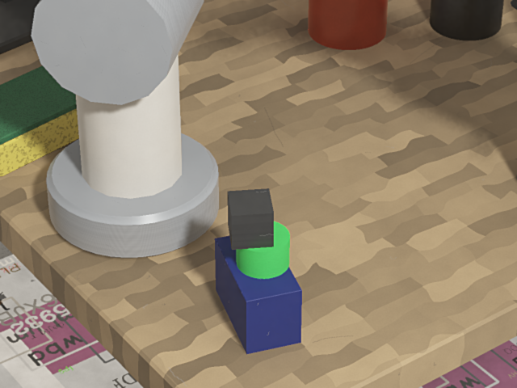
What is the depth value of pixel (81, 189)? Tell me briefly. The distance between the lens and pixel (81, 189) is 106.3 cm.
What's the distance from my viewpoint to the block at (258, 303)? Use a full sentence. By my estimate, the block at (258, 303) is 95.8 cm from the camera.
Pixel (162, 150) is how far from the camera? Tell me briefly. Pixel (162, 150) appears at a camera distance of 104.4 cm.
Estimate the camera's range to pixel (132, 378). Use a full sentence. Relative to the camera, pixel (132, 378) sits at a depth of 195.1 cm.
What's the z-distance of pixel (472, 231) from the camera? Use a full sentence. Seen from the camera, pixel (472, 231) lies at a depth of 108.3 cm.
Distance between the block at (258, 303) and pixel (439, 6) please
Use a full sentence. The vector from the block at (258, 303) to pixel (439, 6) has a length of 42.6 cm.
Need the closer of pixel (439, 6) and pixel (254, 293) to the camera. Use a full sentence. Weighing pixel (439, 6) against pixel (254, 293) for camera distance, the nearer is pixel (254, 293).
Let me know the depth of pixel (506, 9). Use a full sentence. From where the picture was taken, pixel (506, 9) is about 133.8 cm away.
